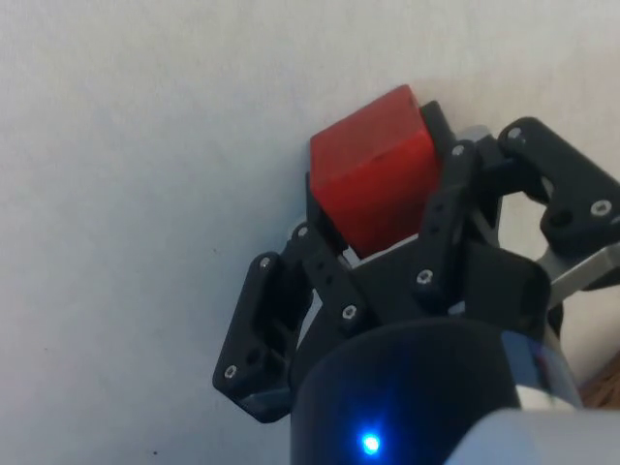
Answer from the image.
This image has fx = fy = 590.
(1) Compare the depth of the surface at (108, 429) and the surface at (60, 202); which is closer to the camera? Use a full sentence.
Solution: Weighing the surface at (108, 429) against the surface at (60, 202) for camera distance, the nearer is the surface at (60, 202).
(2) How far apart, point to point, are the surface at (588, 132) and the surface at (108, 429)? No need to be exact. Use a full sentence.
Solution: Measured in 3D, the distance from the surface at (588, 132) to the surface at (108, 429) is 31 cm.
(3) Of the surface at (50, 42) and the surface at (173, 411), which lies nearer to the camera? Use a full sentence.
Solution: Comparing the surface at (50, 42) with the surface at (173, 411), the nearer to the camera is the surface at (50, 42).
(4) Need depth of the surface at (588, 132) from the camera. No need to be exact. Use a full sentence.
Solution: The range from the camera to the surface at (588, 132) is 27 cm.
